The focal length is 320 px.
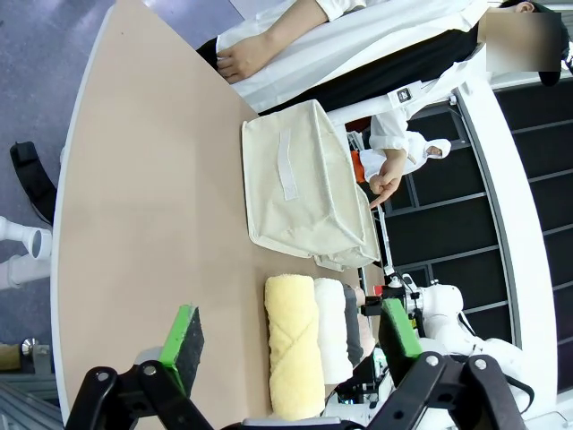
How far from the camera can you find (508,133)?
351.6cm

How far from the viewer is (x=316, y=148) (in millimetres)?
480

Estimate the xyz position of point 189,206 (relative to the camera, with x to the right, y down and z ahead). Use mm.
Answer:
(-113, -16, 370)

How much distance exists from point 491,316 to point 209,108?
4202 millimetres

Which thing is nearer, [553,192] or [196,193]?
[196,193]

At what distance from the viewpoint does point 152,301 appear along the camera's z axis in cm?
28.2

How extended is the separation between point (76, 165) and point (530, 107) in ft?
16.468

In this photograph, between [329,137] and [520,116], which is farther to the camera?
[520,116]

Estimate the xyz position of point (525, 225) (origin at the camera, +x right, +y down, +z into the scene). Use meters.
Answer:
(2.966, 0.063, 3.253)

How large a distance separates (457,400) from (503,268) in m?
4.301

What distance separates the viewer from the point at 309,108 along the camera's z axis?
50.3 centimetres

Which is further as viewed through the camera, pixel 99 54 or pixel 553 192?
pixel 553 192

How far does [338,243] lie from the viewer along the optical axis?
1.946ft

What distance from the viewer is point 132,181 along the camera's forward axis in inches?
11.41

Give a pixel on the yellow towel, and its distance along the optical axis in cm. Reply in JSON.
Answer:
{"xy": [291, 377], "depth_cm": 42.3}

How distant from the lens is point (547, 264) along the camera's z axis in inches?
119.25

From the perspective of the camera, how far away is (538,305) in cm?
297.9

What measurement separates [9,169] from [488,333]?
4.617 metres
